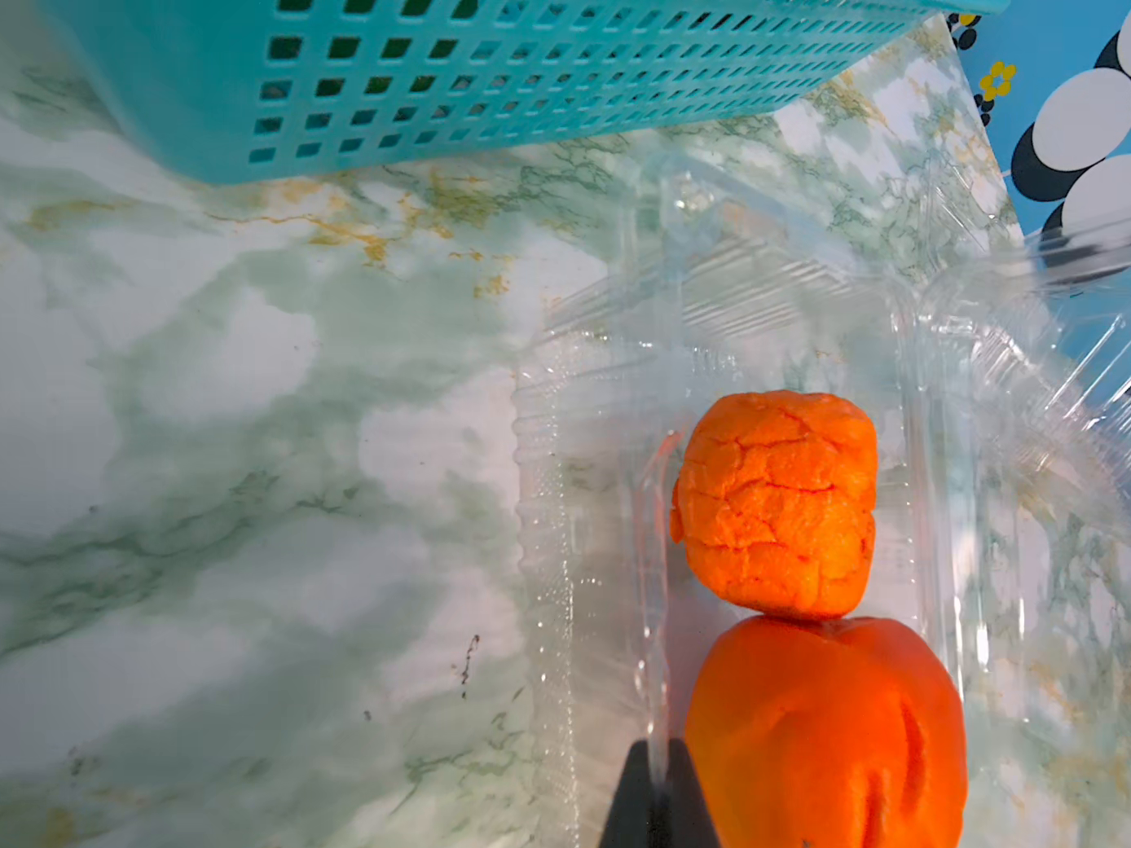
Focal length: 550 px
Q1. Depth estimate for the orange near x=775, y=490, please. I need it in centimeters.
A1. 14.6 cm

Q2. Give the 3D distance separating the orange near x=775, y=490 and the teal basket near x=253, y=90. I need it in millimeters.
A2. 142 mm

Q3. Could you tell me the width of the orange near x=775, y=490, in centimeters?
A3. 5.4 cm

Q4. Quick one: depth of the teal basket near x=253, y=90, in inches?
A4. 4.3 in

